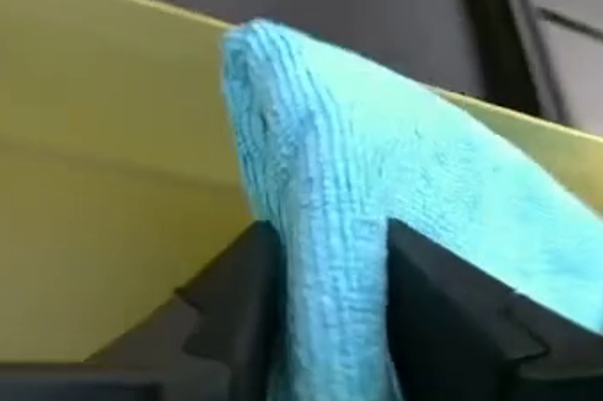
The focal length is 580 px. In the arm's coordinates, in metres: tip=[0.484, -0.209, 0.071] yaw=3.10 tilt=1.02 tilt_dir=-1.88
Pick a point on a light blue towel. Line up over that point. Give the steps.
Light blue towel: at (410, 206)
Going straight down, the gripper lands at: (324, 242)
Offset right in the picture ~ 0.013 m
Offset up in the picture ~ 0.006 m
Picture right, in the arm's axes = (cos(yaw), sin(yaw)) = (cos(3.10), sin(3.10)) = (-0.999, 0.042)
Picture up, in the arm's axes = (-sin(yaw), cos(yaw)) = (-0.042, -0.999)
Move = offset right * picture right + offset up * picture up = 0.013 * (-0.999, 0.042) + 0.006 * (-0.042, -0.999) = (-0.013, -0.005) m
Target = tip + move = (0.484, -0.209) + (-0.013, -0.005) = (0.471, -0.214) m
Distance to move = sqrt((-0.013)**2 + (-0.005)**2) = 0.014 m
Lined up before moving (within 0.02 m)? 0.014 < 0.02, so yes
